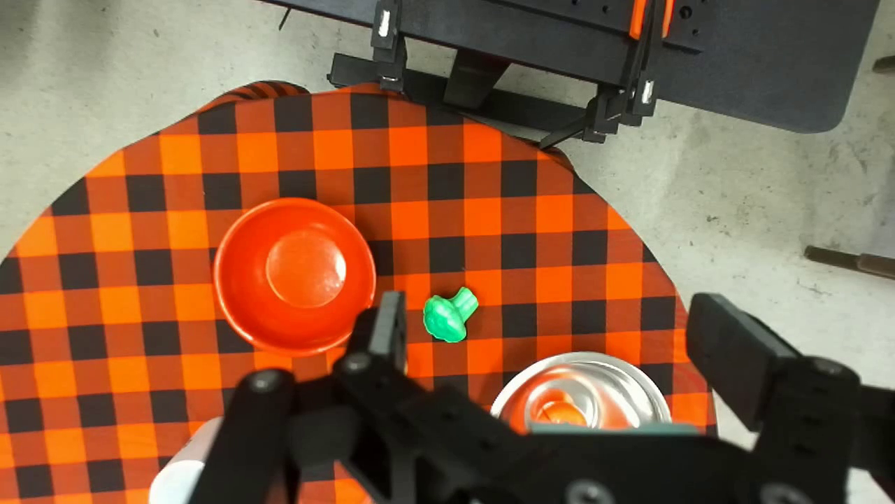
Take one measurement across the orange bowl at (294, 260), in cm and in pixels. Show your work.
Actual size ~ 16.0 cm
Edges: (247, 339), (338, 213)
Apparent size = sqrt((338 - 247)**2 + (339 - 213)**2) = 155 px
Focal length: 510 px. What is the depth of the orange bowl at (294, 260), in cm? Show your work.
Depth = focal length * actual size / apparent size = 510 * 16.0 / 155 = 52.6 cm
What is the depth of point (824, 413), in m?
0.094
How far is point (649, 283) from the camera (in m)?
0.589
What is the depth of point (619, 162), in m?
1.284
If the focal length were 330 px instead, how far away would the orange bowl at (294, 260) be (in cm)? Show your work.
Depth = focal length * actual size / apparent size = 330 * 16.0 / 155 = 34.1 cm
